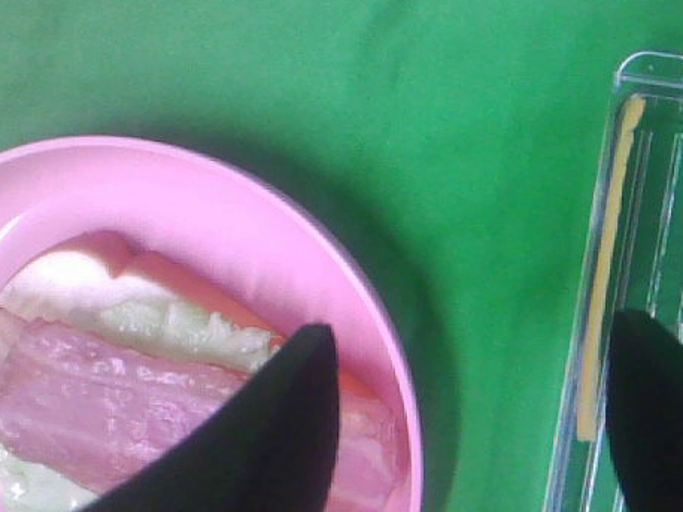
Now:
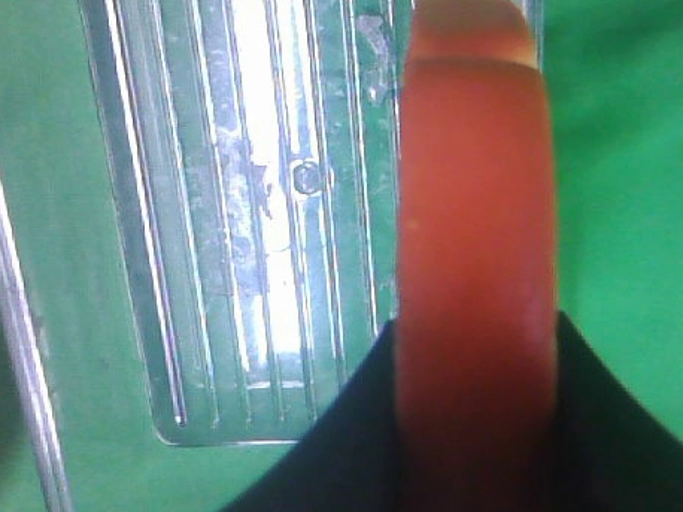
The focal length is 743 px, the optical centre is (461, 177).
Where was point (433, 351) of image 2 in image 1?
moved
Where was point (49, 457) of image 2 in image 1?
out of view
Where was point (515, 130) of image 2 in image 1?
out of view
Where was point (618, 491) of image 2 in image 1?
on the gripper
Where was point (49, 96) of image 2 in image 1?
[560, 256]
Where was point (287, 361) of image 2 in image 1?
out of view
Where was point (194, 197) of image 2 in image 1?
hidden
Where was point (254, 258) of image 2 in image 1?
out of view
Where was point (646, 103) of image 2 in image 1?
out of view
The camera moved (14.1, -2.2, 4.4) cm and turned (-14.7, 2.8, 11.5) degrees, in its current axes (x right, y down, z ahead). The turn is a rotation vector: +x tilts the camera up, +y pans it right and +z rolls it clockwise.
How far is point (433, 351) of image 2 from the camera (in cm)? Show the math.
Same point in image 1: it moved, so can't triangulate
Estimated depth ≈ 8.0 cm
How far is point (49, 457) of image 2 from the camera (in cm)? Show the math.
Same point in image 1: out of view, so can't triangulate
Estimated depth ≈ 25.8 cm
